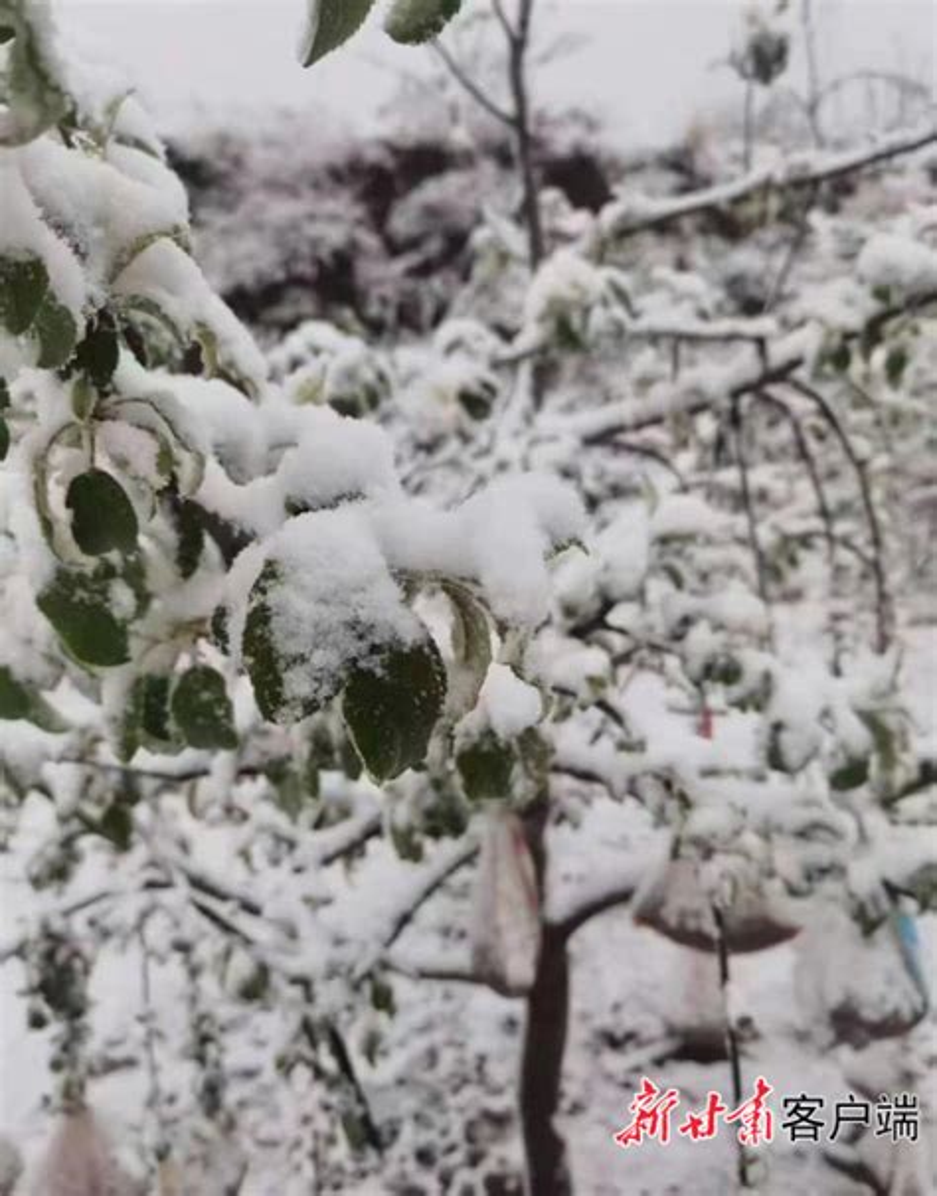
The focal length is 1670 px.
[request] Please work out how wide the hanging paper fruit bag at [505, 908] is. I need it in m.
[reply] 0.07 m.
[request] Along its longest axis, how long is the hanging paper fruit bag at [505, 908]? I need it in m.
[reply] 0.19 m.
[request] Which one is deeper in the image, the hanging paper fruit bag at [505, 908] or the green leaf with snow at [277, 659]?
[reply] The hanging paper fruit bag.
